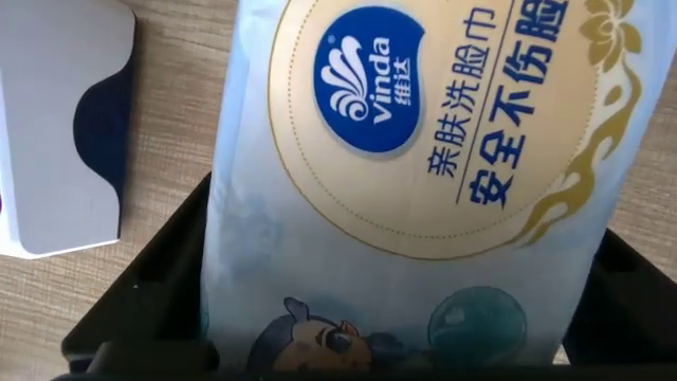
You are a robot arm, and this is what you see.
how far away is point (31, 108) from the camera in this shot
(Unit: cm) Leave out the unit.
11.8
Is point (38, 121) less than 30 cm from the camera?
Yes
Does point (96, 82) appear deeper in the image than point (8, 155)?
Yes
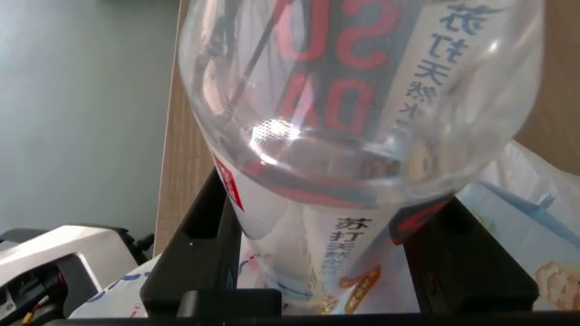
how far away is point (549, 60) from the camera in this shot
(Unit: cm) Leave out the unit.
28.7
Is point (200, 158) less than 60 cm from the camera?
Yes
